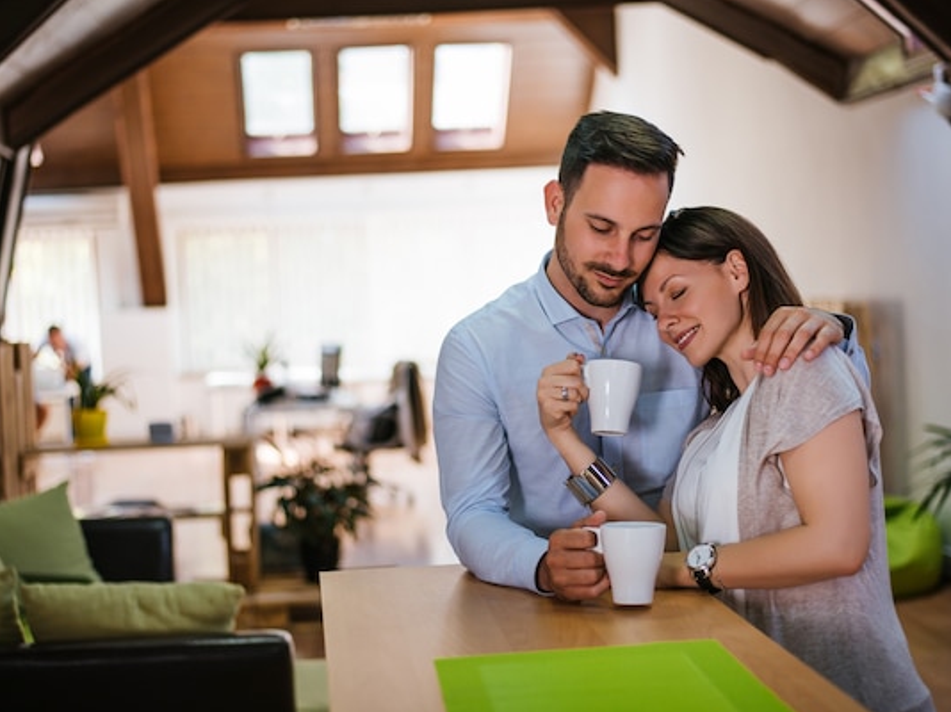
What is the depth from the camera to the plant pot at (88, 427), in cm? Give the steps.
Opposite edges: (90, 408), (90, 448)
True span parallel to the image plane ≈ 18.4 cm
Span in the image = 448 − 408 = 40 px
Focal length ≈ 1390 px
Distance from the camera = focal length × true span ÷ span in the image = 1390 × 18.4 ÷ 40 = 639.4 cm
